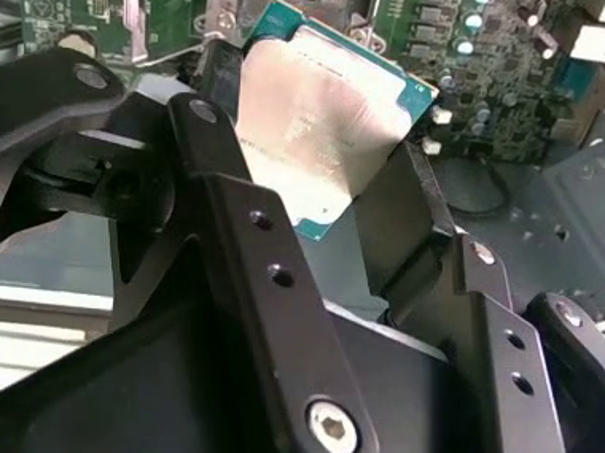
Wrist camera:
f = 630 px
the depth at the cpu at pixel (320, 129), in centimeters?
Around 14.6 cm.
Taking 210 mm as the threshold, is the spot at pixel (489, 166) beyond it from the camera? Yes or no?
Yes.
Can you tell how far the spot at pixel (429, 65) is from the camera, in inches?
Depth: 13.5 in.
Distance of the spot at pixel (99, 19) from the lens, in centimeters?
Its depth is about 31.9 cm.
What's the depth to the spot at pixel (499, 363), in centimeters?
The spot at pixel (499, 363) sits about 8.9 cm away.
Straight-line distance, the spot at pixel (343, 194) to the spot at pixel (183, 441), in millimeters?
About 102 mm, straight-line.
